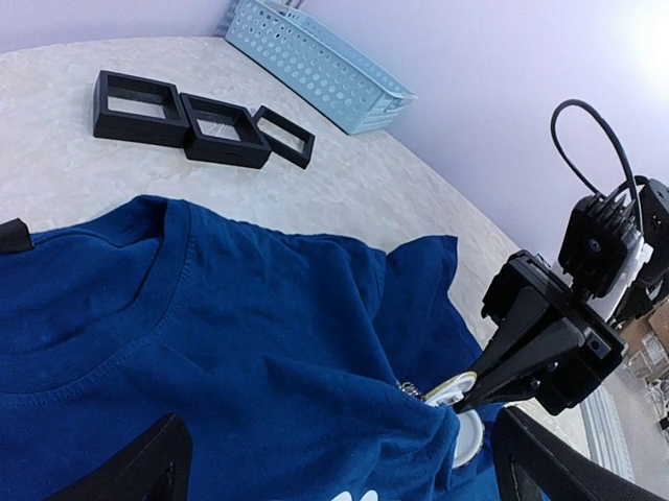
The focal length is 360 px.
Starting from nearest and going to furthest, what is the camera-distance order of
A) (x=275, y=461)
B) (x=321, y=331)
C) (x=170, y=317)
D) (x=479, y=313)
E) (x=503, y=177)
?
1. (x=275, y=461)
2. (x=170, y=317)
3. (x=321, y=331)
4. (x=479, y=313)
5. (x=503, y=177)

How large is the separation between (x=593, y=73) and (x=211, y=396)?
76.0 cm

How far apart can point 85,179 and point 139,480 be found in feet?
0.586

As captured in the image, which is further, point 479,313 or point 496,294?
point 479,313

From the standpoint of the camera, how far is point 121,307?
0.146 metres

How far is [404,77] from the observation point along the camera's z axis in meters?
0.636

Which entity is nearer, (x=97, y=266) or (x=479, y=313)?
(x=97, y=266)

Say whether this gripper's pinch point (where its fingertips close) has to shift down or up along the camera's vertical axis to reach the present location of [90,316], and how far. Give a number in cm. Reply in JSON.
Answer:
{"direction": "up", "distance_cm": 2.3}

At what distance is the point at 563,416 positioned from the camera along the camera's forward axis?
1.020 feet

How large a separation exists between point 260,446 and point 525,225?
2.346 feet

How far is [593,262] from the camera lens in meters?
0.145

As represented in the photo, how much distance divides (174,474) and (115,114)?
220 millimetres

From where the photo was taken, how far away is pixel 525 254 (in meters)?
0.210

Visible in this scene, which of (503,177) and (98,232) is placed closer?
(98,232)

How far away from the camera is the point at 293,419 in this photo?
145mm

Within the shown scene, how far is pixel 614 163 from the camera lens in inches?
22.45

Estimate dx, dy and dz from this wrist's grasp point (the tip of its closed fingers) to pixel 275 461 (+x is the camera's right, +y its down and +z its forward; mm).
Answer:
(-24, 34, 36)

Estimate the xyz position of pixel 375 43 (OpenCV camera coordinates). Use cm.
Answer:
(8.2, -39.1, 62.1)

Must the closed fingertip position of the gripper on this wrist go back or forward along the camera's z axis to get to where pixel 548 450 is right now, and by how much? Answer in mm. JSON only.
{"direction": "back", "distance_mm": 26}

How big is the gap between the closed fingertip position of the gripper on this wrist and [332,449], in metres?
0.056

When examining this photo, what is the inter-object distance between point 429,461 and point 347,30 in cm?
70.6

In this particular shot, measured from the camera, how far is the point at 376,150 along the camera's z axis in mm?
512

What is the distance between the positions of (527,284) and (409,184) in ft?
1.042

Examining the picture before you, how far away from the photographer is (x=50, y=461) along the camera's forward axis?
0.280 ft

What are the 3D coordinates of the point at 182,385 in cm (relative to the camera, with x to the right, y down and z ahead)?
(-6.2, 5.7, 13.4)

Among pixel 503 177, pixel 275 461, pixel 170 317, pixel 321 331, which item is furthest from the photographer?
pixel 503 177

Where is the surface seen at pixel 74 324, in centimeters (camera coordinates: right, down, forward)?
(-11.0, 3.3, 12.7)
